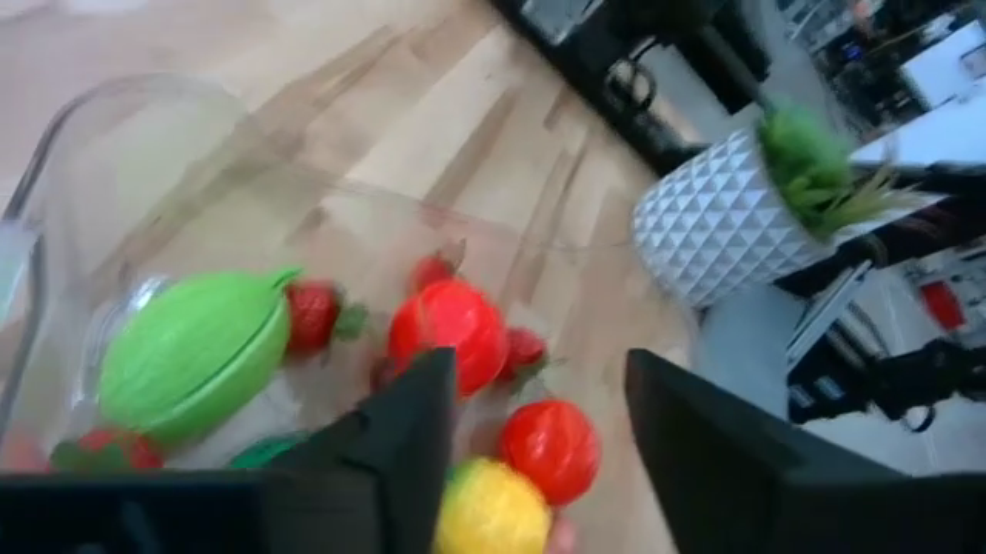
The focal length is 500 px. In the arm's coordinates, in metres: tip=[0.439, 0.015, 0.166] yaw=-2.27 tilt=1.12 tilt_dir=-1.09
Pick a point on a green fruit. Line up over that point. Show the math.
Green fruit: at (193, 353)
Spot straight below the gripper: (294, 499)
Gap right in the picture ≈ -0.059 m
Gap up in the picture ≈ 0.031 m
Picture right, in the arm's axes = (cos(yaw), sin(yaw)) = (cos(-2.27), sin(-2.27)) = (-0.644, -0.765)
Picture up, in the arm's axes = (-sin(yaw), cos(yaw)) = (0.765, -0.644)
Move = gap right × picture right + gap up × picture up = -0.059 × (-0.644, -0.765) + 0.031 × (0.765, -0.644) = (0.062, 0.025) m
New position = tip + move = (0.439, 0.015) + (0.062, 0.025) = (0.501, 0.040) m
Length of the move = √(0.062² + 0.025²) = 0.067 m
Already lined up (within 0.02 m)? 0.067 ≥ 0.02, so no
